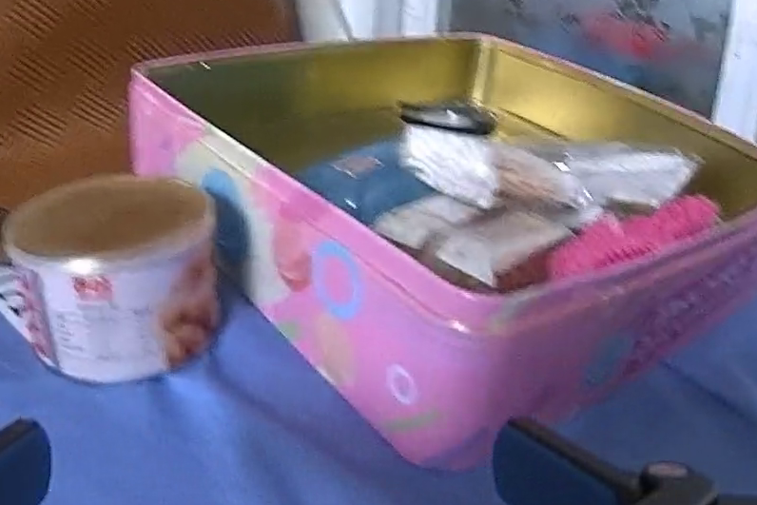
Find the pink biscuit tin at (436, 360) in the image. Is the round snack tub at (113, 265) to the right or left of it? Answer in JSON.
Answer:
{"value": "left"}
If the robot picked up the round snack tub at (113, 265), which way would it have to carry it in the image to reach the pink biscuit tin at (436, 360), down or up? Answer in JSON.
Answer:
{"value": "down"}
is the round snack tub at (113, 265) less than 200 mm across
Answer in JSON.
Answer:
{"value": true}
